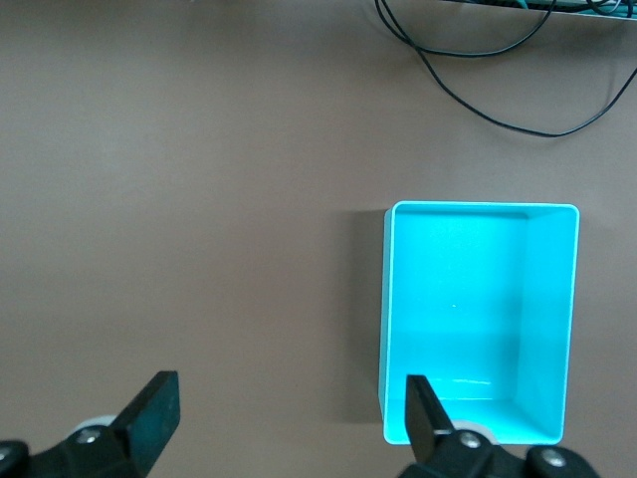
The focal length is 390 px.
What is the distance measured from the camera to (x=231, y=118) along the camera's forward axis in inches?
22.26

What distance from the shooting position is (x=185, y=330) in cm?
58.5

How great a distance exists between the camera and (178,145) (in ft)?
1.858

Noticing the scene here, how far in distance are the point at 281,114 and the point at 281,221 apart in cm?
15.8

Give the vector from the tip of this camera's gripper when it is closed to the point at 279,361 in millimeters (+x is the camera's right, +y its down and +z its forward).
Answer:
(-53, 127, 429)

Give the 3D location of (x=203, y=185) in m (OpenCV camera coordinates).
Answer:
(-0.174, -0.082, 0.571)

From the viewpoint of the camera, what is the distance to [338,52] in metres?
0.563

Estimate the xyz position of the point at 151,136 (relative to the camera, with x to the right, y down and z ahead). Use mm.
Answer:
(-249, -153, 564)

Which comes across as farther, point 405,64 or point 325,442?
point 325,442

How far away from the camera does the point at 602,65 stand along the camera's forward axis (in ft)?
1.879

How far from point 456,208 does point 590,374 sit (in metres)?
0.359

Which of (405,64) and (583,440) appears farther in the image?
(583,440)

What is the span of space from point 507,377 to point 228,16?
0.694 meters

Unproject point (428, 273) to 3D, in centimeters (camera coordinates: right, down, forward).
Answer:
(16.5, 5.0, 59.0)

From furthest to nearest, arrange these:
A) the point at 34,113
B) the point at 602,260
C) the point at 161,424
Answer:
the point at 602,260 > the point at 34,113 > the point at 161,424

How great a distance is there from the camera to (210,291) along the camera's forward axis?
0.582m

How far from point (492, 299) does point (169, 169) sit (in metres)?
0.528

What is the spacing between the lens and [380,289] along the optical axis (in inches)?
23.19

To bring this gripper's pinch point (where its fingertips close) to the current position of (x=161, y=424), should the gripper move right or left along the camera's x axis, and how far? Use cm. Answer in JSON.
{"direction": "left", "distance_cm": 4.5}

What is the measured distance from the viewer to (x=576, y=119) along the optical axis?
22.73 inches

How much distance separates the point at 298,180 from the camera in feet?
1.885

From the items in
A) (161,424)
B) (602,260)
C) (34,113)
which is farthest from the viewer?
(602,260)

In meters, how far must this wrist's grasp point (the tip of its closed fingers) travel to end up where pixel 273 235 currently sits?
0.425

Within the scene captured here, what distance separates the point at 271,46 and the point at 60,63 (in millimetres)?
307

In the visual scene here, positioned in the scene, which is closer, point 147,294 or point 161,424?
point 161,424

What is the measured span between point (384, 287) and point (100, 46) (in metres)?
0.539

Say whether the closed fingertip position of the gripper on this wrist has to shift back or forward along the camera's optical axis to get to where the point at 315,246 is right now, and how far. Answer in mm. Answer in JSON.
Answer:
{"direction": "forward", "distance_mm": 418}
